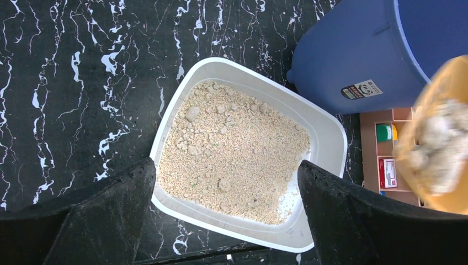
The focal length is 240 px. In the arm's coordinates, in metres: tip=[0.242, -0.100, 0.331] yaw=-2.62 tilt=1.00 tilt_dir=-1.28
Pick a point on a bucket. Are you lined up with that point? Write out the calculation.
Bucket: pixel (379, 45)
Spot straight below the gripper: (170, 157)
Gap right in the image: about 0.237 m
Gap up in the image: about 0.149 m
Image right, in the arm's axes = (cos(yaw), sin(yaw)) = (cos(-2.62), sin(-2.62)) = (-0.867, -0.498)
Image up, in the arm's axes = (-sin(yaw), cos(yaw)) = (0.498, -0.867)
Move = gap right * image right + gap up * image up = 0.237 * (-0.867, -0.498) + 0.149 * (0.498, -0.867) = (-0.131, -0.247) m
New position = tip + move = (0.242, -0.100) + (-0.131, -0.247) = (0.111, -0.347) m
Distance to move = sqrt((-0.131)^2 + (-0.247)^2) = 0.280 m
Lined up (within 0.02 m)? 0.280 >= 0.02, so no
